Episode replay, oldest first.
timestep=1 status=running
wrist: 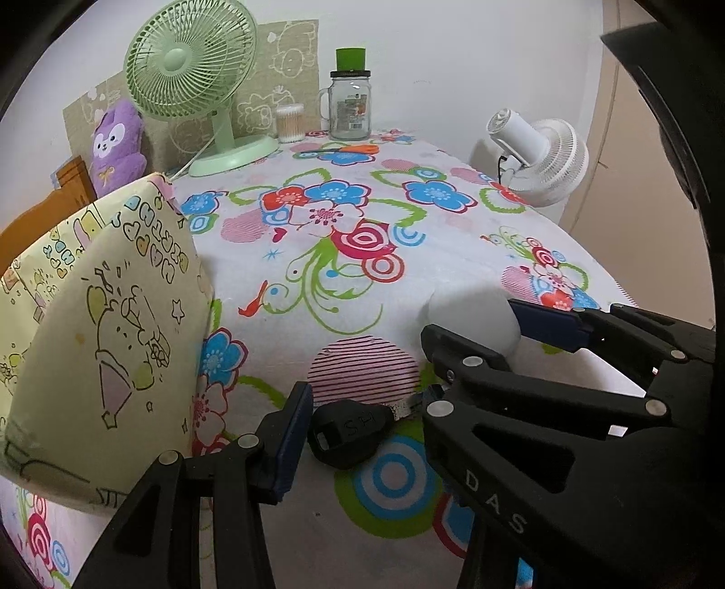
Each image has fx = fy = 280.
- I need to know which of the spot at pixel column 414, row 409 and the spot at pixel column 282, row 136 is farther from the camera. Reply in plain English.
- Looks like the spot at pixel column 282, row 136.
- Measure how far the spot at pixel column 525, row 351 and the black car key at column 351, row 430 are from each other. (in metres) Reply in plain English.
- It comes to 0.113 m.
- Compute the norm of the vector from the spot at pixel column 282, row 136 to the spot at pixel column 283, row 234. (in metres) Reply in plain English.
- My estimate is 0.369 m.
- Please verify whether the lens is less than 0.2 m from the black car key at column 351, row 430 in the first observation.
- yes
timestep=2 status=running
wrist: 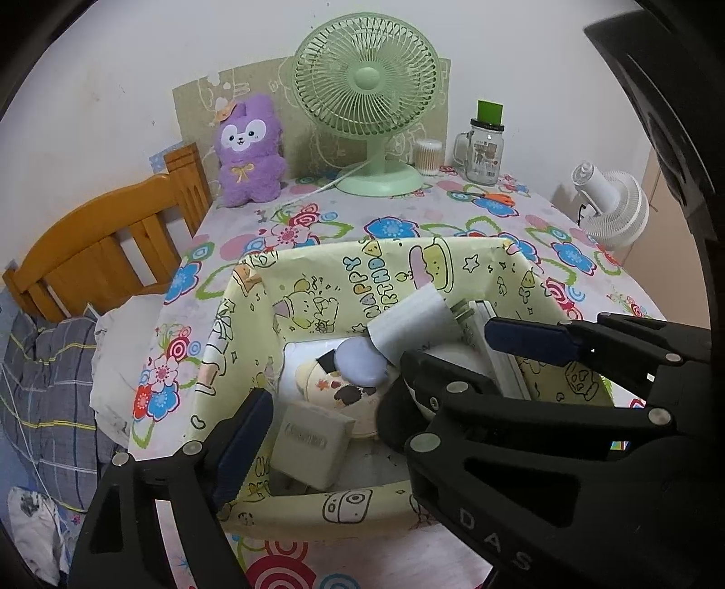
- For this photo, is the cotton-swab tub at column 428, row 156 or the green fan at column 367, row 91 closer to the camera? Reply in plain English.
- The nearer one is the green fan.
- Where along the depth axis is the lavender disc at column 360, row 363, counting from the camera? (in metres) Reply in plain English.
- Around 0.195 m.
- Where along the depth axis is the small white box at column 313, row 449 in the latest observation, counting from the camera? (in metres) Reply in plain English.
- 0.147 m or so.
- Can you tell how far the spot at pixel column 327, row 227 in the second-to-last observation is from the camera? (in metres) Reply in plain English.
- It's roughly 0.230 m from the lens.
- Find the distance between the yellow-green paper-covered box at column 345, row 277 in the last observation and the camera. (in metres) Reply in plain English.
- I'd estimate 0.186 m.
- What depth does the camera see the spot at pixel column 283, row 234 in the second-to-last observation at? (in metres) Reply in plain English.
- It's 0.223 m away.
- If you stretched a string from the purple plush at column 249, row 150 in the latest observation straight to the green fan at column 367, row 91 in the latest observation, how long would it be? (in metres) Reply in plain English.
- I get 0.238 m.
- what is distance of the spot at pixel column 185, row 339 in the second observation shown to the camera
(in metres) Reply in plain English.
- Approximately 0.252 m.
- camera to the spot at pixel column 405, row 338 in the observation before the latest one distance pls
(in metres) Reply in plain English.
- Maybe 0.156 m.
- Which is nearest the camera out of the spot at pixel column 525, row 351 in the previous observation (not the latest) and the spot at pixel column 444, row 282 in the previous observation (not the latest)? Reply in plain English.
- It looks like the spot at pixel column 525, row 351 in the previous observation (not the latest) is nearer.
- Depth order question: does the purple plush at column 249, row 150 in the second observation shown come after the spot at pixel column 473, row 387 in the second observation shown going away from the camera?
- yes
